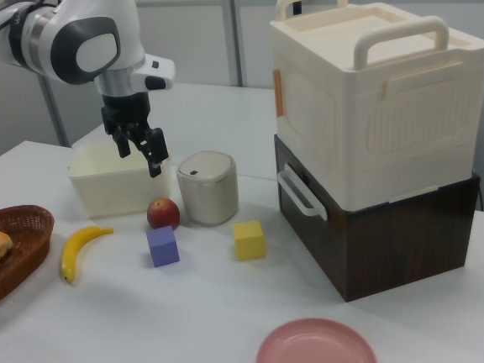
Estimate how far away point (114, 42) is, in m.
0.720
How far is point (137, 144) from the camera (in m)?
0.877
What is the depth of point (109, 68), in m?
0.778
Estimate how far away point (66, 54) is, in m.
0.674
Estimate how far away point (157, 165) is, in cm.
90.5
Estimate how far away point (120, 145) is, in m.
0.954
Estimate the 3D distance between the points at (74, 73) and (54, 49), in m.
0.041
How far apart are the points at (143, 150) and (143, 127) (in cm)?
4.1
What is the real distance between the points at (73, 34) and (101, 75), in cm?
11.7
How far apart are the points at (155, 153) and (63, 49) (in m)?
0.244
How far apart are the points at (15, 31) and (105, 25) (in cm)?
12.4
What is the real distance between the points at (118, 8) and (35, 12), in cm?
11.2
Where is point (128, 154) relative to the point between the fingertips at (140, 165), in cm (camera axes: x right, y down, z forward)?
-2.8, -2.3, 2.5
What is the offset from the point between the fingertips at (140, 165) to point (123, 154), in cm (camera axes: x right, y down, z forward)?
-3.6, -2.2, 1.6
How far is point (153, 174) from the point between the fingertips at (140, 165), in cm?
5.0
